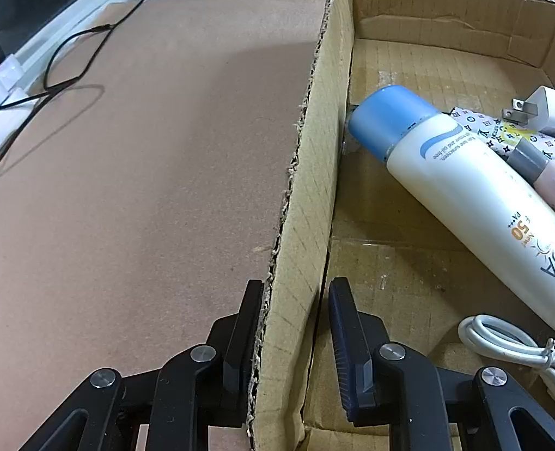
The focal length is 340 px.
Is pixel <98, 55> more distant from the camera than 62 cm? No.
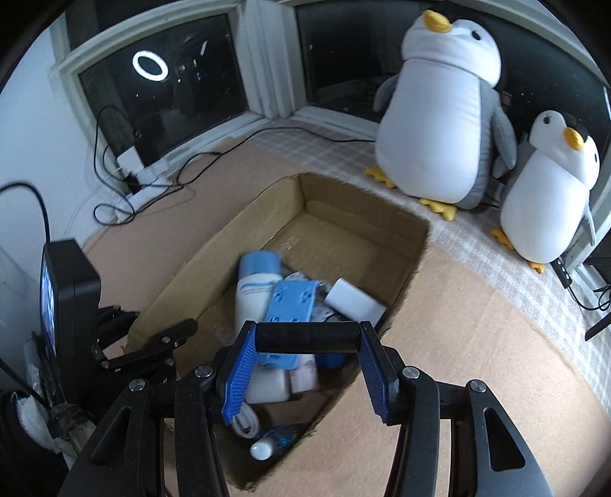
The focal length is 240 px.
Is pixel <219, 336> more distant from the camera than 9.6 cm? Yes.
